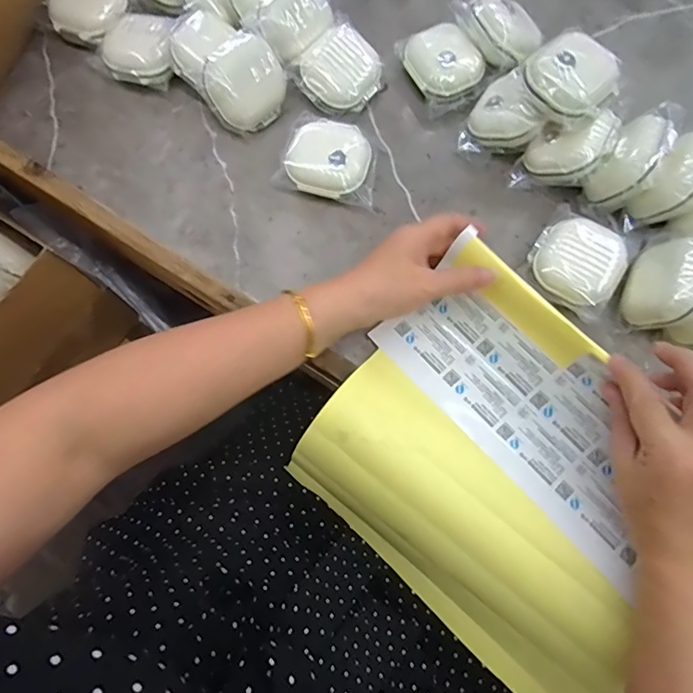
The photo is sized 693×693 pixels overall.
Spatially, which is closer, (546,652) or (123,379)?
(123,379)

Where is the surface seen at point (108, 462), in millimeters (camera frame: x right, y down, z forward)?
(-151, 74, 305)

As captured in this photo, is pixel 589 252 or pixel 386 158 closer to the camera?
pixel 589 252

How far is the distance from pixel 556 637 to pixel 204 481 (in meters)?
0.319

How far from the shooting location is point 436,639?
418 mm

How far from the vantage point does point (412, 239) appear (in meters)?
0.364

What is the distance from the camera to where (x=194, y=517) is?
41.2 cm

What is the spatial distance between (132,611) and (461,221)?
355 mm

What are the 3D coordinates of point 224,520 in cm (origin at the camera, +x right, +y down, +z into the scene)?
(-10.4, 14.8, 41.0)

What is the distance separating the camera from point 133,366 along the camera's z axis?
31.3 centimetres

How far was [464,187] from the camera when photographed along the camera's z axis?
1.538 feet

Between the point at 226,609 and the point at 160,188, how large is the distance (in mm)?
378

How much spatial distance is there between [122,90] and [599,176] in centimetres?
48.2

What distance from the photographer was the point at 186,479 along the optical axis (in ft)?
1.497

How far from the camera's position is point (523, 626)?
1.258ft

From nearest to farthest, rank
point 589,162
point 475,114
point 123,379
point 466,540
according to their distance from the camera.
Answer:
point 123,379, point 466,540, point 589,162, point 475,114

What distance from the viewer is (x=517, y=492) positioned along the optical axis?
36.3 centimetres

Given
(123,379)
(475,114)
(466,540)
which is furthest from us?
(475,114)

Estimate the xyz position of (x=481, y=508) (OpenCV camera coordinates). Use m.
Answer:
(0.103, 0.124, 0.367)

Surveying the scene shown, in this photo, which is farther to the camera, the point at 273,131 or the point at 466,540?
the point at 273,131

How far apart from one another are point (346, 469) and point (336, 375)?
76 millimetres

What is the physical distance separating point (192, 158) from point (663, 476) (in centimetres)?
47.6

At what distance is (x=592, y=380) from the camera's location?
0.366 metres
